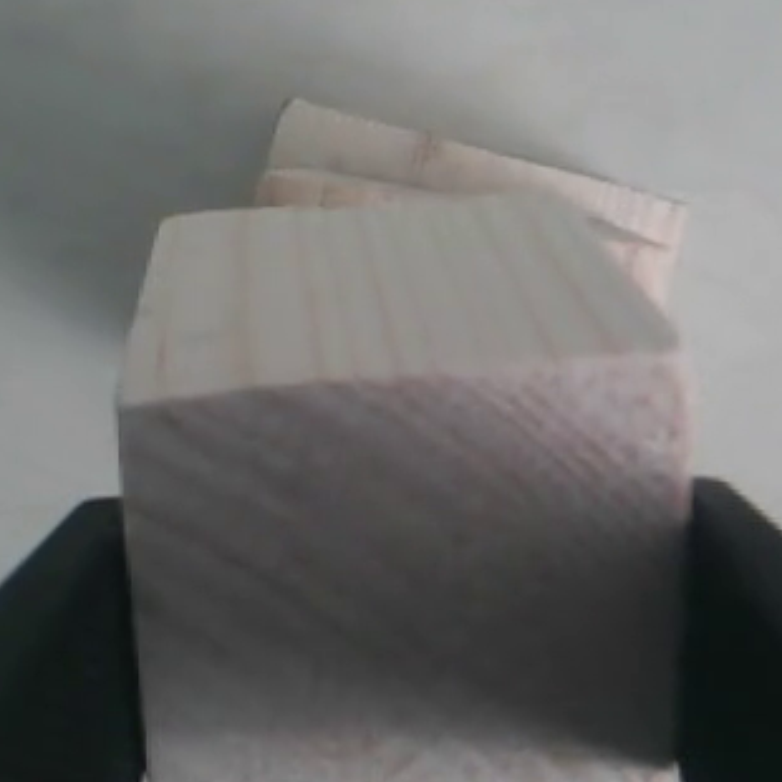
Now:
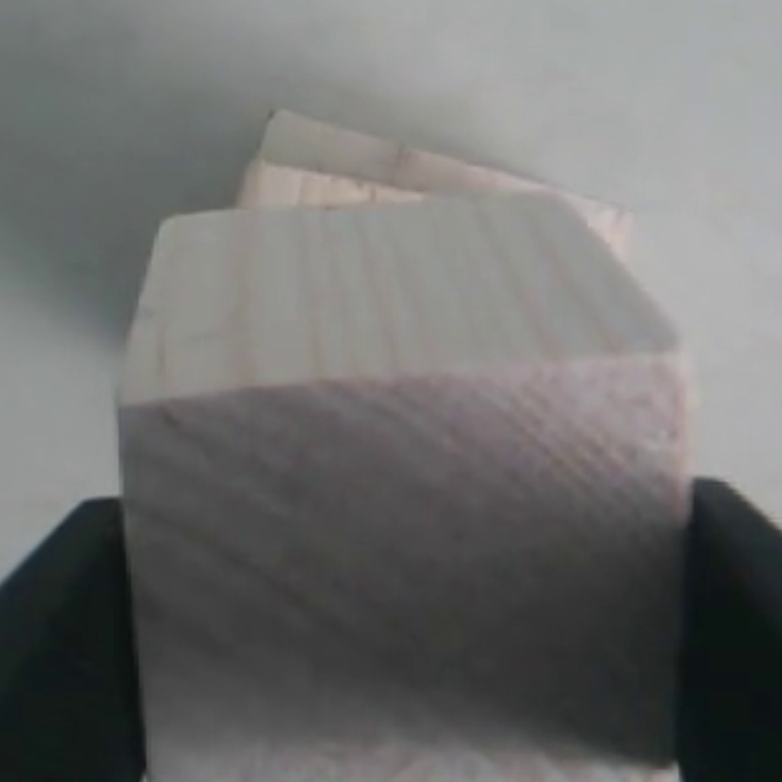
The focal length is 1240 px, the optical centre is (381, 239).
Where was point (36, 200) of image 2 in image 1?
[40, 197]
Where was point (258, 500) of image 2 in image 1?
moved
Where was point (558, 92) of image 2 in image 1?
[595, 69]
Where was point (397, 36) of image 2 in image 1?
[420, 13]
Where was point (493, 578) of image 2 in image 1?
on the gripper
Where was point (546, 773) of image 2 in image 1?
on the gripper
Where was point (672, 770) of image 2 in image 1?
on the gripper
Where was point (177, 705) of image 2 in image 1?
on the gripper
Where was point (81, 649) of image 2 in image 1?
on the gripper
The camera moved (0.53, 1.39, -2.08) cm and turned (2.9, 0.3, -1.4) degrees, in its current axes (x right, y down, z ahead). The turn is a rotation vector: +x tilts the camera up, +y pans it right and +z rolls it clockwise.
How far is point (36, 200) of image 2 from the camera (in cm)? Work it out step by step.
In image 1: (40, 197)
Lens distortion: small
Without the rotation = (40, 197) rotated by (-2.9, -0.3, 1.4) degrees = (34, 251)
Parallax in y = 251 - 200 = 51 px
Pixels from centre = 251 - 239 = 12 px
Depth = (focal length × move down - pixels from centre × move ahead) / parallax = (1240 × 1.39 - 12 × (-2.08)) / 51 = (1723.6 - (-24.96)) / 51 = 1748.56 / 51 = 34.3 cm
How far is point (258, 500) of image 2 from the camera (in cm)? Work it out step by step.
In image 1: it moved, so can't triangulate
Depth by eye ≈ 10.4 cm
